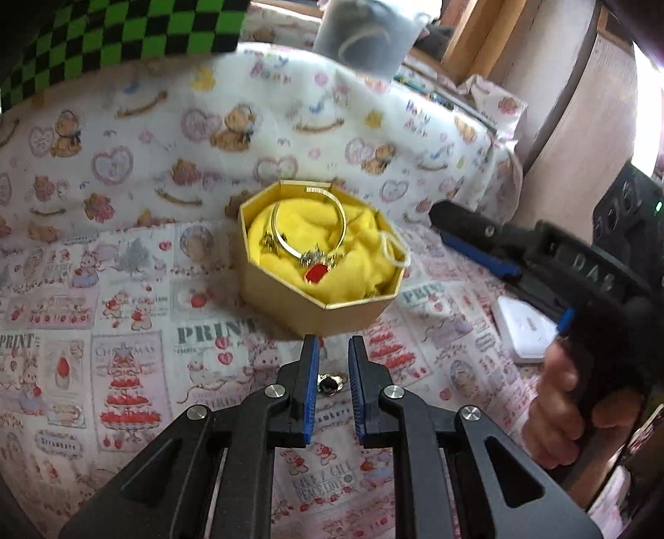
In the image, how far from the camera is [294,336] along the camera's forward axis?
6.25 inches

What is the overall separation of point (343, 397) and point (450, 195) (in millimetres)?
270

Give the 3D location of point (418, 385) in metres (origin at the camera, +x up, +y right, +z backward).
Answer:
(-0.077, 0.062, -0.161)

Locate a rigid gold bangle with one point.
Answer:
(309,225)

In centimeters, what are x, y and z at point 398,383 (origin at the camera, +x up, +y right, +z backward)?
(-7.3, 4.6, -15.9)

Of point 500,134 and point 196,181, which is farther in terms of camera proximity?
point 500,134

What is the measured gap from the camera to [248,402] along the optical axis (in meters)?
0.07

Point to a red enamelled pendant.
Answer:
[316,273]

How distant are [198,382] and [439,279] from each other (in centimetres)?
22.9

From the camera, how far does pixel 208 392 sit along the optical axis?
12.0 centimetres

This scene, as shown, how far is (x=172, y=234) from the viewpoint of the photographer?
175 mm

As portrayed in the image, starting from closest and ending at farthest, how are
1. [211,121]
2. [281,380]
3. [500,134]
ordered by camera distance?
[281,380] → [211,121] → [500,134]

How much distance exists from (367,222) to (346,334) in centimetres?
9.4

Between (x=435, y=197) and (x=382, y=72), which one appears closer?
(x=382, y=72)

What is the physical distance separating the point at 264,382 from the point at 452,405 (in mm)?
135

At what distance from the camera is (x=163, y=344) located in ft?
0.41

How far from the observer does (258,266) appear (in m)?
0.13

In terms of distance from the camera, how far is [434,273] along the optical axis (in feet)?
0.82

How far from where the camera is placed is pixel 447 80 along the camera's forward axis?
0.26 metres
